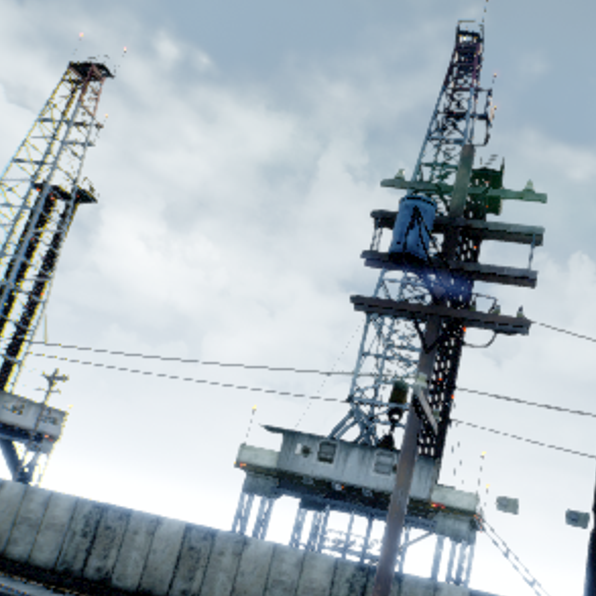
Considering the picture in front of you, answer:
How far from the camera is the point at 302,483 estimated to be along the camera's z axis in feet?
97.8

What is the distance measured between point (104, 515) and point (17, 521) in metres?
3.83

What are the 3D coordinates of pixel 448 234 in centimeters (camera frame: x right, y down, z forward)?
(209, -81, 865)

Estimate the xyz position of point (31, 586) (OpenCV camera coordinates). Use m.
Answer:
(-9.73, 10.95, 25.28)

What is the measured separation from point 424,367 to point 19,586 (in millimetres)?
22633

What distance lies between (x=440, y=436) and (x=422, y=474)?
19.3ft

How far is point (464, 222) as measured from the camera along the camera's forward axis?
28.2 feet

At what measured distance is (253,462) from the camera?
2934 centimetres

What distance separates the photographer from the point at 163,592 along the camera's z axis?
24702 mm

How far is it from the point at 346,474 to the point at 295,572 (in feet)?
17.7

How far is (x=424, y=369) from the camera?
804 centimetres

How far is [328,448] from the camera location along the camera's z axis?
2864 cm

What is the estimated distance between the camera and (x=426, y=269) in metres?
8.78

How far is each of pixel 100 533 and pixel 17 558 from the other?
3586 mm

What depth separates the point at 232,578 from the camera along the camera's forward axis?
24.1m

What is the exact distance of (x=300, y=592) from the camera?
2321 cm

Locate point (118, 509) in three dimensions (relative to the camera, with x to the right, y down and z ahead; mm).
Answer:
(-6864, 8537, 26515)
